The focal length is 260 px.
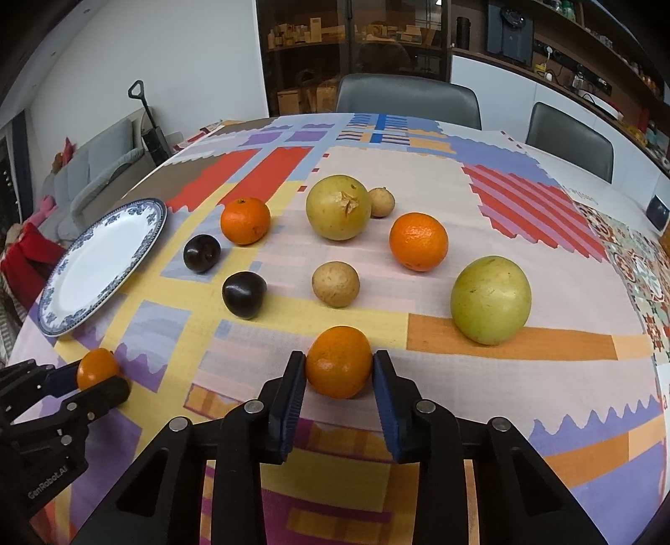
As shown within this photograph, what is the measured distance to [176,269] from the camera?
0.186m

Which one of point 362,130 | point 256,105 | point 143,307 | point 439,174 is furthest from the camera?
point 256,105

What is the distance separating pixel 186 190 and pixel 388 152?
0.283 meters

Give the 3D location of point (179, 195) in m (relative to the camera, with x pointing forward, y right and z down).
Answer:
(0.280, -0.213, -0.125)

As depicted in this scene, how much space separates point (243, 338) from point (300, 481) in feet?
0.287

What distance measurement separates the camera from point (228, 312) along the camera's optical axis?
15.7 cm

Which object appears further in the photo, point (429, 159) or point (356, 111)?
point (356, 111)

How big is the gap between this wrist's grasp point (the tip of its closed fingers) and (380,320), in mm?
36

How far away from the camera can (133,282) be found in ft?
0.591

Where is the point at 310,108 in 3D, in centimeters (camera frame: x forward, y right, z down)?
(108.8, -14.4, -92.6)

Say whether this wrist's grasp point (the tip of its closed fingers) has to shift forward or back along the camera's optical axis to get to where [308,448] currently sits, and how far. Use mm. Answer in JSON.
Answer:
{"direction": "back", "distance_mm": 24}

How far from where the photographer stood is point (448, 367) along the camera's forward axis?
0.128 meters

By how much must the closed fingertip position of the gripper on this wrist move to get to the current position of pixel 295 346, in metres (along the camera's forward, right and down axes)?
(0.012, -0.026, -0.004)

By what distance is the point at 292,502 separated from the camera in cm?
8.7

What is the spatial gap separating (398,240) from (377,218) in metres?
0.063

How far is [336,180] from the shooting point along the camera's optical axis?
169mm

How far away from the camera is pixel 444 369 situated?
5.05 inches

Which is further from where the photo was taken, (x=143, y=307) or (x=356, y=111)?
(x=356, y=111)

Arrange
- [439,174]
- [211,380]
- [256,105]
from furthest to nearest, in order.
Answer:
[256,105] > [439,174] > [211,380]

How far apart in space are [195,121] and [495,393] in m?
2.055

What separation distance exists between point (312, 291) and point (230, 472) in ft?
0.420

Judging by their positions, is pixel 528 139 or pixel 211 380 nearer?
pixel 211 380

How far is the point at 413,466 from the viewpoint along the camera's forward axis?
0.318 feet

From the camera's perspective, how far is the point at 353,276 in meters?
0.145

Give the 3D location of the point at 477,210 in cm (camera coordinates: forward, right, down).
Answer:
(22.5, 13.9, -7.9)

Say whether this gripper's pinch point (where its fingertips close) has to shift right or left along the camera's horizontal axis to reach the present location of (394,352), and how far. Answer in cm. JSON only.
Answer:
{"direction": "right", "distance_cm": 2.9}

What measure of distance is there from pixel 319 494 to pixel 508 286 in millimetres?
136
